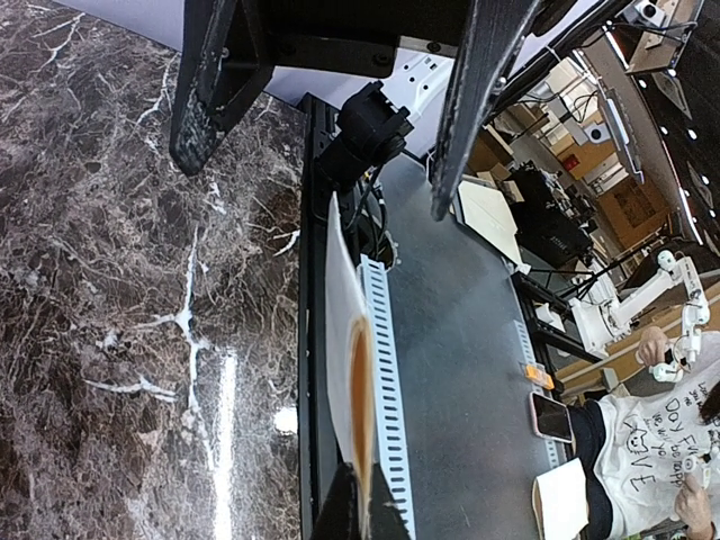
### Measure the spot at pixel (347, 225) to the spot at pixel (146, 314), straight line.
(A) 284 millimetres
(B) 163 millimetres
A

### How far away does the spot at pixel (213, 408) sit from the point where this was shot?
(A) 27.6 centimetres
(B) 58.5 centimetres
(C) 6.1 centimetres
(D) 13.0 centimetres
A

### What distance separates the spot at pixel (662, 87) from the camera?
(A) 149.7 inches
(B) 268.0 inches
A

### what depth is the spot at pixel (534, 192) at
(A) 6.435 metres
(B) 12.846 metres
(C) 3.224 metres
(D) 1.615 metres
C

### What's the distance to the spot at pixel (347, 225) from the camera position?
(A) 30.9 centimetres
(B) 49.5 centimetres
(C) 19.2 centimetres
B

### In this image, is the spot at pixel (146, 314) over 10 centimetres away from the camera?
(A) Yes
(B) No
A

